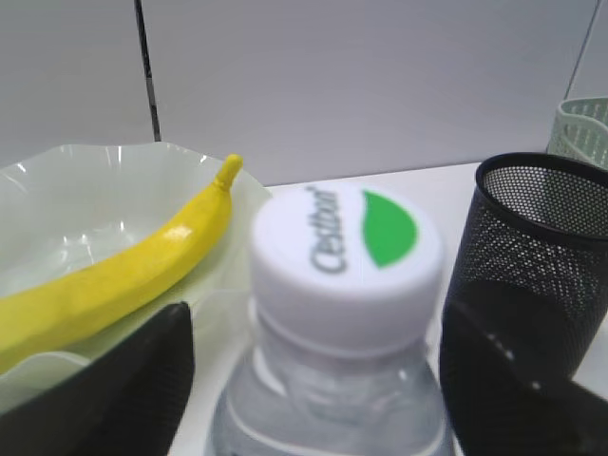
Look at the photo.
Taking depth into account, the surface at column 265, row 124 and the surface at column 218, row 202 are 12.0cm apart.
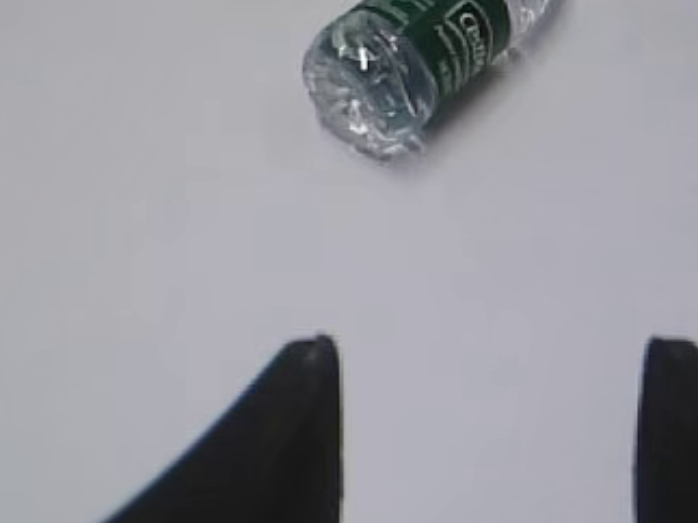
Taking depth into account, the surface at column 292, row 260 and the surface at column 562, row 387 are 12.1cm apart.
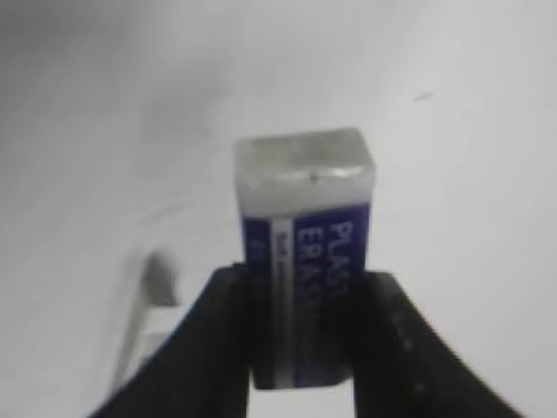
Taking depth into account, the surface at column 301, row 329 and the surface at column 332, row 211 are 2.2cm apart.
